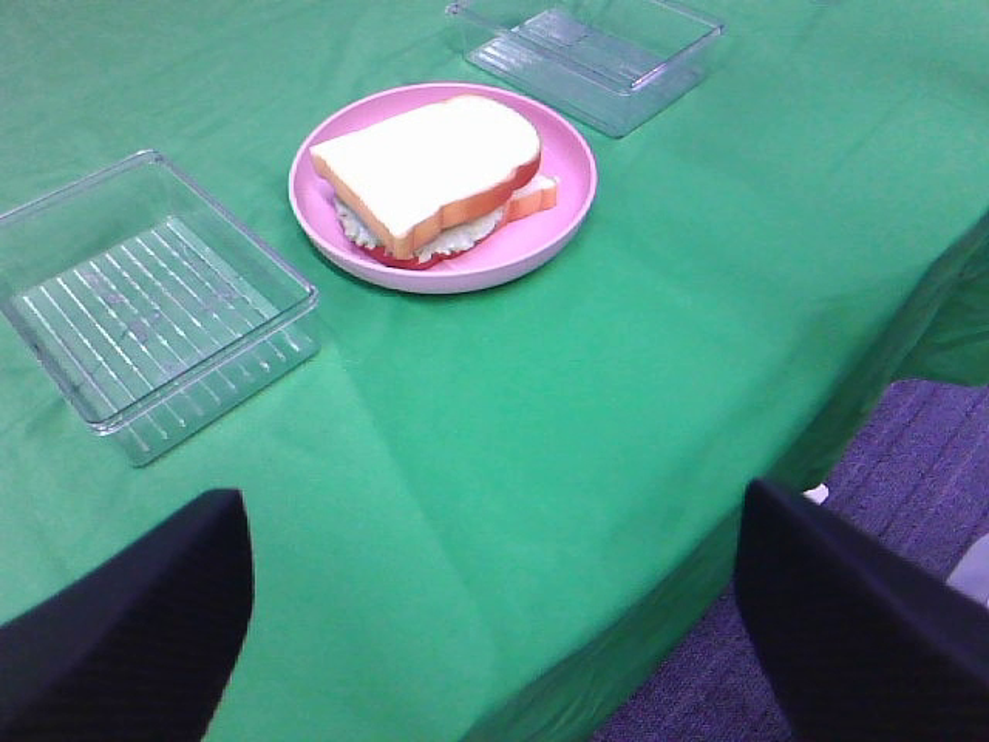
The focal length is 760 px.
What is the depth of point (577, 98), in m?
0.606
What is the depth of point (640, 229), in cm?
53.3
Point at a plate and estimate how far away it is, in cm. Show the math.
Pixel: (530, 240)
Edge pixels: (289, 187), (595, 187)
Size in pixels = 595 - 289 = 306 px
True size ~ 20.7 cm
Distance = focal length * true size / size in pixels = 760 * 20.7 / 306 = 51.4 cm
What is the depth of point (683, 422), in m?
0.430
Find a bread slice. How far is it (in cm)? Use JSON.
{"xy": [430, 169], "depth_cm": 49.5}
